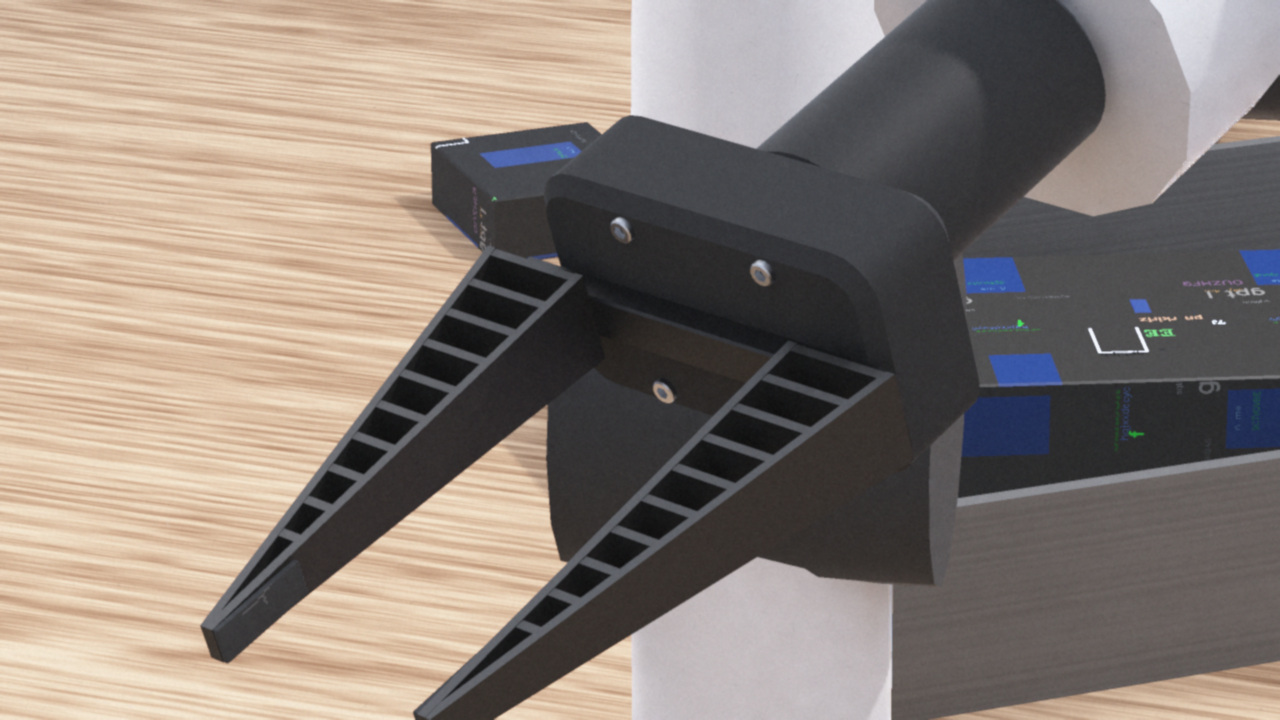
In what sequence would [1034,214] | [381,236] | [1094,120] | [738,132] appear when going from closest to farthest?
[1094,120] → [738,132] → [1034,214] → [381,236]

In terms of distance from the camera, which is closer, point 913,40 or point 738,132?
point 913,40

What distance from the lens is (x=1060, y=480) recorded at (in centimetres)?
162.1

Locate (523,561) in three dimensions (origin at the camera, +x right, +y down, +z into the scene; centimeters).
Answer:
(-4.2, 7.2, 162.0)

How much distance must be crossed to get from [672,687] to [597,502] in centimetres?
6.9

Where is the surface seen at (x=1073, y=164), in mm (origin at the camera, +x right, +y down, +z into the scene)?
(86, -39, 907)

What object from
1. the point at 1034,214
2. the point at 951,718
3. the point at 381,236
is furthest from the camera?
the point at 381,236

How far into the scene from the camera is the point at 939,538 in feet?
4.298

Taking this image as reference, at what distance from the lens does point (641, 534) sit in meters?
0.787

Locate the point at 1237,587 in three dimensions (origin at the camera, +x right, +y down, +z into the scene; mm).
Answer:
(200, 76, 1522)

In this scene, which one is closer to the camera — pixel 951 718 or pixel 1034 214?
pixel 951 718

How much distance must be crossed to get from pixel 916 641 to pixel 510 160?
1.668 ft

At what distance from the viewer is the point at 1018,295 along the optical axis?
5.540 feet

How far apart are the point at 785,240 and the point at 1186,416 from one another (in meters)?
0.817

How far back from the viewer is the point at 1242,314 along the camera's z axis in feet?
5.473

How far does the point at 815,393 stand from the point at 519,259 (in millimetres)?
80

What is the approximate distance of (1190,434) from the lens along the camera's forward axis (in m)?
1.617

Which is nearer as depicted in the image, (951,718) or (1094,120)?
(1094,120)

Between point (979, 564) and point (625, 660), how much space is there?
134mm

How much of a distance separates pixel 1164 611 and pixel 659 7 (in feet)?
1.150

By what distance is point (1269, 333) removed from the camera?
1.650 m

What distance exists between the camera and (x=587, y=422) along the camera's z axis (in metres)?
1.285

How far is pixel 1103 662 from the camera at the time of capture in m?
1.514
